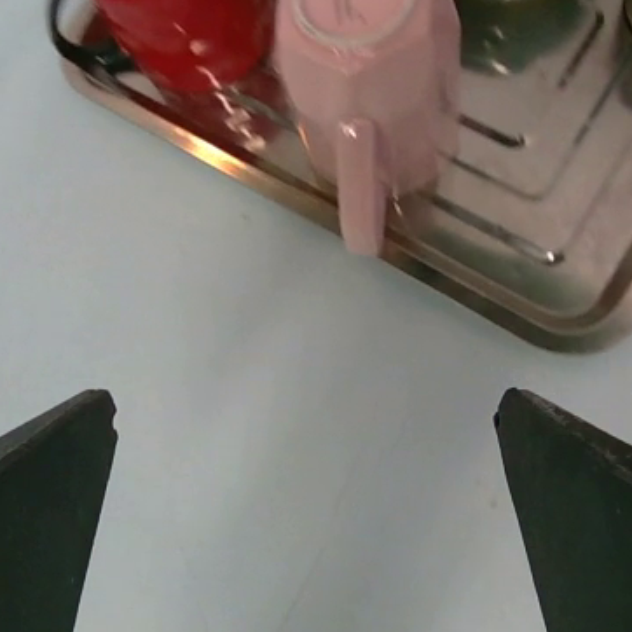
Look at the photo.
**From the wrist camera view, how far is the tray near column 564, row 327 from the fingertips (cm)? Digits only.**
20.9

